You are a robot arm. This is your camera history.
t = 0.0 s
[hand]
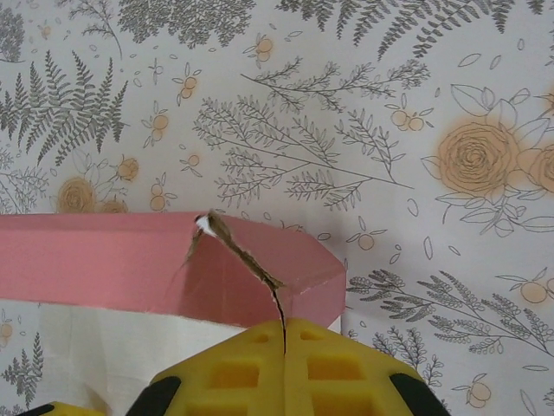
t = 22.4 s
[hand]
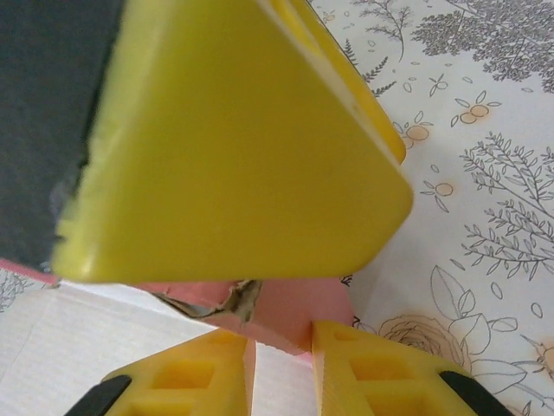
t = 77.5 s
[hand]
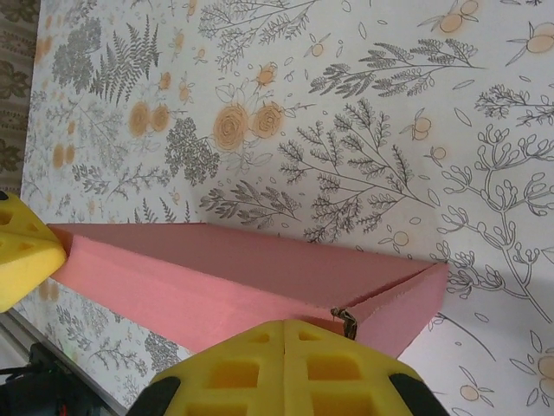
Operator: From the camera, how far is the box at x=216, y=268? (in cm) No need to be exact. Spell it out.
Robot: thirteen centimetres
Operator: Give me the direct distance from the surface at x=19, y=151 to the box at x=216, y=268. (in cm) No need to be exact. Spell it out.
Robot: seventy-two centimetres
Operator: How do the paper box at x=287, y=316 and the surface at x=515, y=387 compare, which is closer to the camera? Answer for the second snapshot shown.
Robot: the paper box at x=287, y=316
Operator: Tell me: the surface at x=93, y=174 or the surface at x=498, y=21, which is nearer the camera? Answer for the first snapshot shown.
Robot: the surface at x=498, y=21
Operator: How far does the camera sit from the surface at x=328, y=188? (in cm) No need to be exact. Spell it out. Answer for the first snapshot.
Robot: twenty-one centimetres
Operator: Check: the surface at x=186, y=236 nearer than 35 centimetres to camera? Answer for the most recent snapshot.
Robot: yep
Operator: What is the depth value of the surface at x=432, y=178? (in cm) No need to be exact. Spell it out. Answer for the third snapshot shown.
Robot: twenty centimetres
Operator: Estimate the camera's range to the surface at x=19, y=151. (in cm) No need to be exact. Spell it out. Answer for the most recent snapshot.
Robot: sixty-five centimetres
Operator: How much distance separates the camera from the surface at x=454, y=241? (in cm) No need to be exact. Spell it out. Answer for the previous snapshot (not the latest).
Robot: seventeen centimetres
